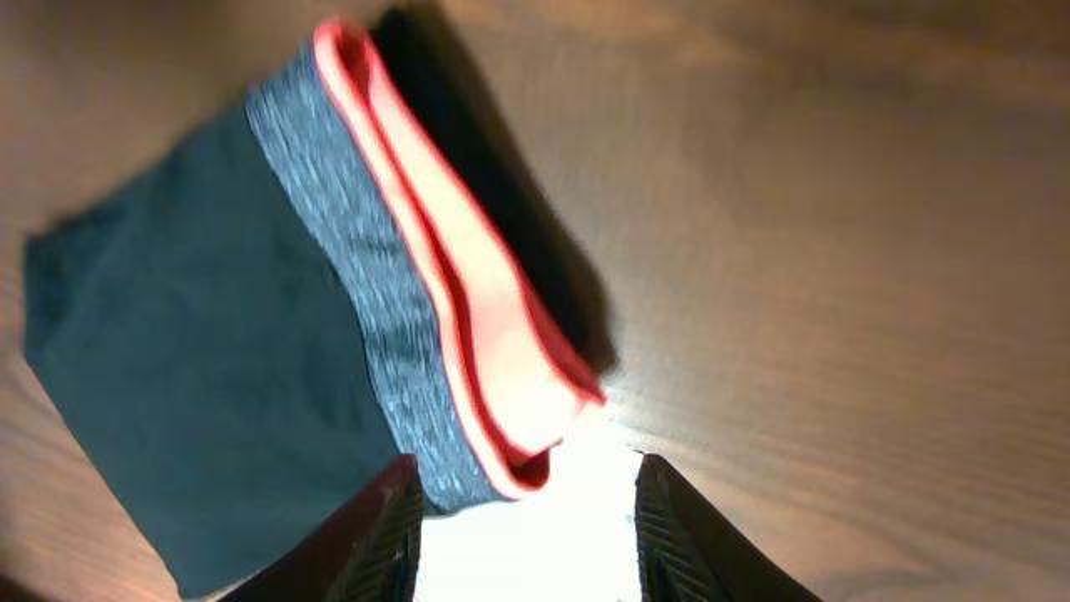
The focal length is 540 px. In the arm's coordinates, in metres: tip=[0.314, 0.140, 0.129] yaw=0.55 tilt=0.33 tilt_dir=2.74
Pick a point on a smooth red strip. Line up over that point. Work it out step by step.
Smooth red strip: at (522, 378)
Spot straight below the gripper: (595, 328)
Error right in the image ~ -0.023 m
Error up in the image ~ -0.011 m
Image right, in the arm's axes = (cos(yaw), sin(yaw)) = (cos(0.55), sin(0.55)) = (0.853, 0.523)
Image up, in the arm's axes = (-sin(yaw), cos(yaw)) = (-0.523, 0.853)
Move = error right * image right + error up * image up = -0.023 * (0.853, 0.523) + (-0.011) * (-0.523, 0.853) = (-0.014, -0.021) m
New position = tip + move = (0.314, 0.140) + (-0.014, -0.021) = (0.300, 0.119) m
Distance to move = sqrt((-0.014)**2 + (-0.021)**2) = 0.025 m
Lined up before the move (within 0.02 m)? 0.025 >= 0.02, so no
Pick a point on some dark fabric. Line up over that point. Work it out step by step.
Dark fabric: at (194, 345)
Spot straight below the gripper: (595, 328)
Error right in the image ~ -0.181 m
Error up in the image ~ -0.012 m
Image right, in the arm's axes = (cos(yaw), sin(yaw)) = (cos(0.55), sin(0.55)) = (0.853, 0.523)
Image up, in the arm's axes = (-sin(yaw), cos(yaw)) = (-0.523, 0.853)
Move = error right * image right + error up * image up = -0.181 * (0.853, 0.523) + (-0.012) * (-0.523, 0.853) = (-0.148, -0.105) m
New position = tip + move = (0.314, 0.140) + (-0.148, -0.105) = (0.166, 0.035) m
Distance to move = sqrt((-0.148)**2 + (-0.105)**2) = 0.181 m
Lined up before the move (within 0.02 m)? 0.181 >= 0.02, so no
